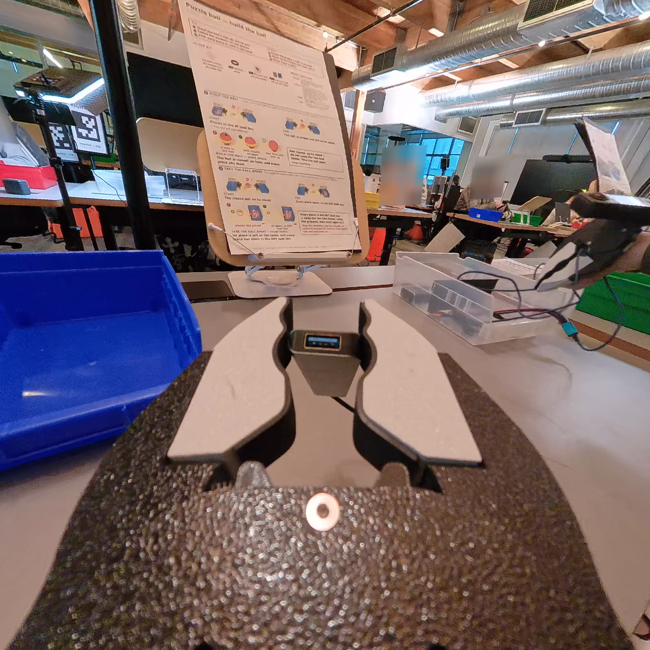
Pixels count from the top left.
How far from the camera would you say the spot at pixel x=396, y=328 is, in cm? The camera is 10.4 centimetres from the spot at pixel x=396, y=328.
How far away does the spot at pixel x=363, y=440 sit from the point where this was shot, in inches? 2.9 inches or so.
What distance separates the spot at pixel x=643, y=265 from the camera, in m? Roughly 0.422 metres.
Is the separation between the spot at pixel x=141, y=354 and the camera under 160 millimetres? no
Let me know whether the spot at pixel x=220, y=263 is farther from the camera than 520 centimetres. no
